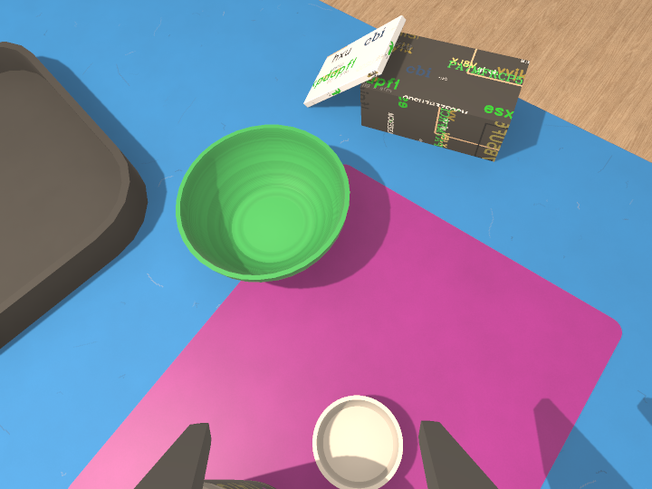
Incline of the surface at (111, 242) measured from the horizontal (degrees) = 90°
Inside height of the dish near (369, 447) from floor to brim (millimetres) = 11 mm
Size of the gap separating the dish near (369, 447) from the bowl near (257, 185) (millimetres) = 80 mm
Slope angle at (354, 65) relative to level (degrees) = 43°
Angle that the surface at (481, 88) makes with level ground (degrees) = 0°
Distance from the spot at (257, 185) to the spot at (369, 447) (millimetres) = 200 mm
